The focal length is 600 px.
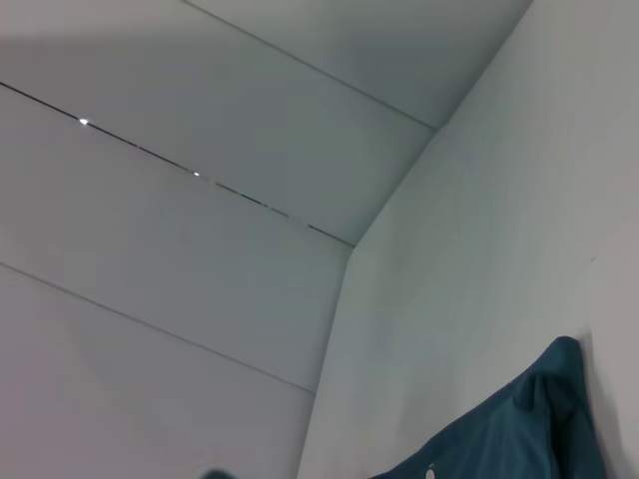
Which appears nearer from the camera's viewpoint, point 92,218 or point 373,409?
point 373,409

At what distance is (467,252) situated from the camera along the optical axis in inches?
28.79

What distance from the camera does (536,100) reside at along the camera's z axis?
2.425 feet

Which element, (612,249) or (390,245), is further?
(390,245)

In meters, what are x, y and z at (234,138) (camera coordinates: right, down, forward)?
(-0.187, -0.214, 1.243)

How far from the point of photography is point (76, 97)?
1252 millimetres

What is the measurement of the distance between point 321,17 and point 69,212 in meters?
0.61

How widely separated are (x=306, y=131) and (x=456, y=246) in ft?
1.69

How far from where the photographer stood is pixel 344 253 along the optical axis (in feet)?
4.57

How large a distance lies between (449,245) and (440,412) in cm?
25.7

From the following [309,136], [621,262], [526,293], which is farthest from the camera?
[309,136]

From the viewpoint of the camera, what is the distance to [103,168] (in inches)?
49.89

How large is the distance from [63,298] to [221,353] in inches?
11.73

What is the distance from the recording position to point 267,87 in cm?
113.5

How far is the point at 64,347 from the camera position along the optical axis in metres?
1.04

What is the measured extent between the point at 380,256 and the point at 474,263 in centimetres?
43.6

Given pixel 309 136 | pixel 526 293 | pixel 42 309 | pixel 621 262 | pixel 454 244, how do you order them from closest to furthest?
pixel 621 262, pixel 526 293, pixel 454 244, pixel 42 309, pixel 309 136

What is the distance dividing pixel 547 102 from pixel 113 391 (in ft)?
2.65

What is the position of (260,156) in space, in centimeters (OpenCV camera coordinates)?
(-13.7, -18.0, 126.5)

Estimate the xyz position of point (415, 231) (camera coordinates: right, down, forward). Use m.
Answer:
(0.147, -0.018, 0.984)

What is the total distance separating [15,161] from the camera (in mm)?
1210

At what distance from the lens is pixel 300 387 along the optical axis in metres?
1.16
